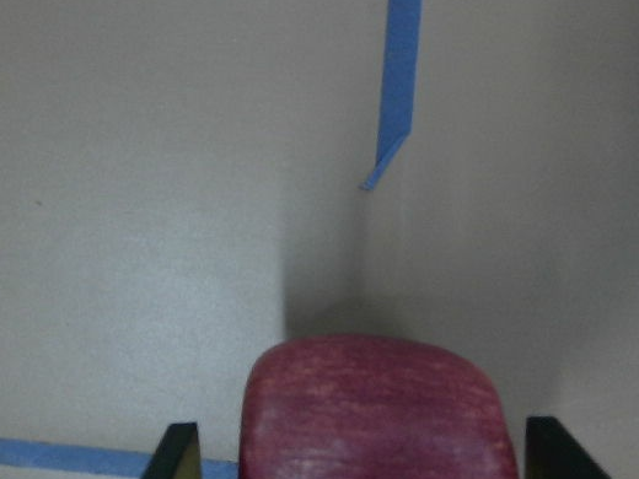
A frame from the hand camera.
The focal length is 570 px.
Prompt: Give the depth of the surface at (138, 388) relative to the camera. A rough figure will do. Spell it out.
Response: one hundred ninety-three millimetres

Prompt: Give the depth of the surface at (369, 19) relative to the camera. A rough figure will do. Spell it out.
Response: one hundred seventy millimetres

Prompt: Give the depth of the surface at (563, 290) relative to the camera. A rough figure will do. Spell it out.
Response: one hundred seventy-seven millimetres

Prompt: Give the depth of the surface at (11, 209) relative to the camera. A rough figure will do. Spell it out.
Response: one hundred eighty-seven millimetres

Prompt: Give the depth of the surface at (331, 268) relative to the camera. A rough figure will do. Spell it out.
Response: one hundred eighty-two millimetres

